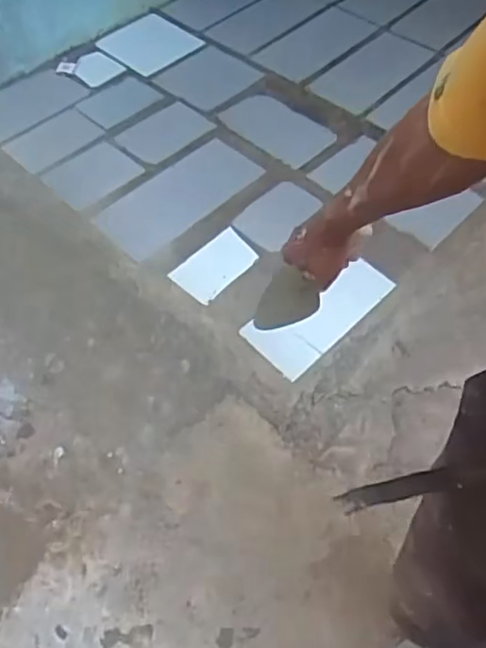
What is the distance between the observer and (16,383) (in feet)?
5.549

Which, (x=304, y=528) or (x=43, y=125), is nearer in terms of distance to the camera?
(x=304, y=528)

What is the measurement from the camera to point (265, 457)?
5.019ft

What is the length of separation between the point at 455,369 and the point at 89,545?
40.27 inches

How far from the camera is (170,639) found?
1372 millimetres

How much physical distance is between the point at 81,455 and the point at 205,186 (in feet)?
3.036

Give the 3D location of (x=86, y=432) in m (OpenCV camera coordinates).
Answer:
(-0.421, 0.288, 1.676)

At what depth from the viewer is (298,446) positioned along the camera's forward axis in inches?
60.49

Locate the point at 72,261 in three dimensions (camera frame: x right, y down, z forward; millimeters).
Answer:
(-505, -184, 1794)

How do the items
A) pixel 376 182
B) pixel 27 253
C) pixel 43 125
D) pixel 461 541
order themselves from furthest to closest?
1. pixel 43 125
2. pixel 27 253
3. pixel 461 541
4. pixel 376 182

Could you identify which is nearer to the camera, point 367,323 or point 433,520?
point 433,520

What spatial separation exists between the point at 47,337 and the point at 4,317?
170 mm

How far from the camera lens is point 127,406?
1.638 metres

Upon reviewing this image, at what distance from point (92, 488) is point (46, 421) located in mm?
227

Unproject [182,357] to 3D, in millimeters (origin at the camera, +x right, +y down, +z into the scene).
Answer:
(-159, 87, 1624)

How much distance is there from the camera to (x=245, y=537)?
1.483 m

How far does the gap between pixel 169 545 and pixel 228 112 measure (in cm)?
152.9

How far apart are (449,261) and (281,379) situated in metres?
0.665

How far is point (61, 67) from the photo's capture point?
8.189 ft

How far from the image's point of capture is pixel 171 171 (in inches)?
77.11

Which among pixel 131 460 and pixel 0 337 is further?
pixel 0 337

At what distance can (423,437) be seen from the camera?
1.578 m

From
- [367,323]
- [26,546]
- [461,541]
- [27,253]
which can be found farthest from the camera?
[27,253]
